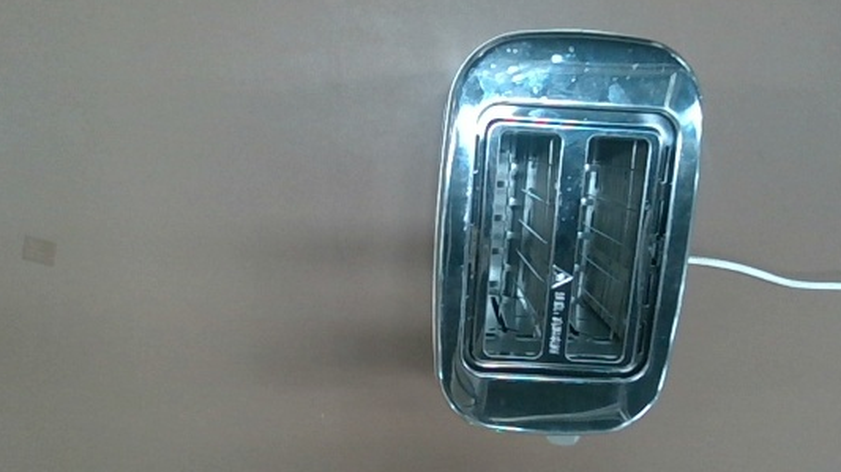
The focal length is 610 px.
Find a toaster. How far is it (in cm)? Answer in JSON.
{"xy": [568, 251], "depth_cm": 37.4}
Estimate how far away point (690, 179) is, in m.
0.361
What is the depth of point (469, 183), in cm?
36.3
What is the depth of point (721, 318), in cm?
56.8
